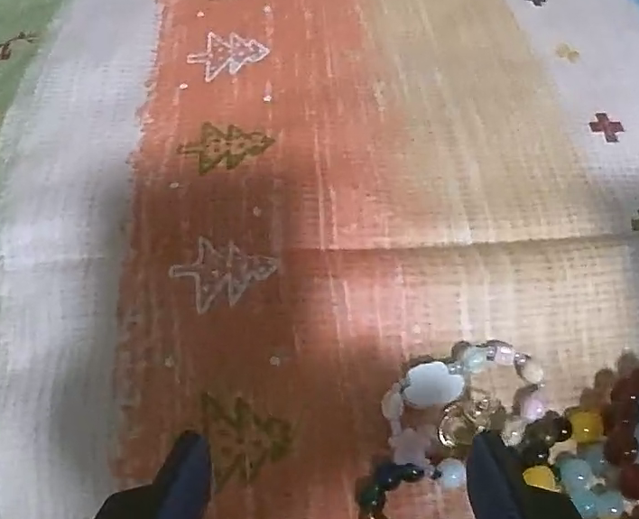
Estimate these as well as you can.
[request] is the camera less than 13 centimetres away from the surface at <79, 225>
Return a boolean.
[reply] false
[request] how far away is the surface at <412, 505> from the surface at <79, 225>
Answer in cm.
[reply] 17.2 centimetres
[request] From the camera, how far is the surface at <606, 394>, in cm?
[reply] 19.2 centimetres
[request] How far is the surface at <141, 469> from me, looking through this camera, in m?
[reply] 0.175 metres
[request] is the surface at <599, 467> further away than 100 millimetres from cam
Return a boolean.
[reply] true
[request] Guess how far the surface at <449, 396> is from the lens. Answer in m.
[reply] 0.190 metres
